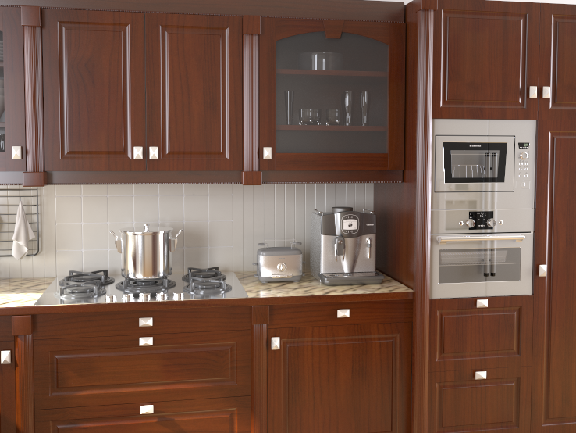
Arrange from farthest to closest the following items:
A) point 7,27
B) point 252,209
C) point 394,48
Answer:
point 252,209
point 394,48
point 7,27

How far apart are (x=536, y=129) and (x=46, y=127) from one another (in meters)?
2.04

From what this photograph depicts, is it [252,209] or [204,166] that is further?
[252,209]

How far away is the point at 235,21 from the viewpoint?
279 cm

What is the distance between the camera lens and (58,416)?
8.85ft

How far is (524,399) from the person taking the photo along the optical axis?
3053mm

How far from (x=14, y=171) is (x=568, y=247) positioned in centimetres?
235

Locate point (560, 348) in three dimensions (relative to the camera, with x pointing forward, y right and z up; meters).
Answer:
(3.06, 1.21, -0.58)

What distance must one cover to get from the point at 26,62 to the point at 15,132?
10.7 inches

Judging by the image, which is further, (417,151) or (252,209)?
(252,209)

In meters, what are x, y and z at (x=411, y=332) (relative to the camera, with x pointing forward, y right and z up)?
(2.93, 0.52, -0.49)

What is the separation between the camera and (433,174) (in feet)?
9.49

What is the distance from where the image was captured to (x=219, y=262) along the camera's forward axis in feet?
11.0

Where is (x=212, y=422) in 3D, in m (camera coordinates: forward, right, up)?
(2.81, -0.30, -0.83)

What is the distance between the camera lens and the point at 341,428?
2.91 m

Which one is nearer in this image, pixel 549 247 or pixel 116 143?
pixel 116 143

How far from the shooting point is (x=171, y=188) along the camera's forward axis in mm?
3263

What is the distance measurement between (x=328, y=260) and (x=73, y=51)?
4.49 ft

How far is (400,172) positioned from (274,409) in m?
1.13

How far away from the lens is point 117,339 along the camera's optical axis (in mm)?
2710

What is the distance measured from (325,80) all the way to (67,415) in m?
1.69

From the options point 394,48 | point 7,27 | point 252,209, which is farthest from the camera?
point 252,209

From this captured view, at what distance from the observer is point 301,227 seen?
3.39m
